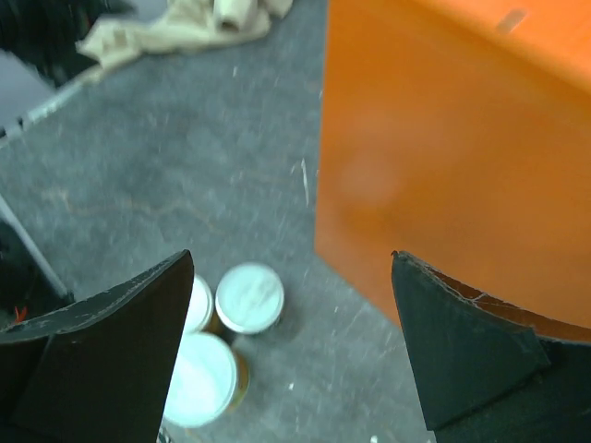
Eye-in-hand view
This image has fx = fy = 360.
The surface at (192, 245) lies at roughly 45.5 cm from the camera.
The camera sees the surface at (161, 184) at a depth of 49.4 cm.
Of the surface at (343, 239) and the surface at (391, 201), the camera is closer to the surface at (391, 201).
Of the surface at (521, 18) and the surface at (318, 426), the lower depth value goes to the surface at (521, 18).
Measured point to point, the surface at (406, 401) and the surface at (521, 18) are 36.9 cm apart.
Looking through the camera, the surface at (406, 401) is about 37.6 cm away.
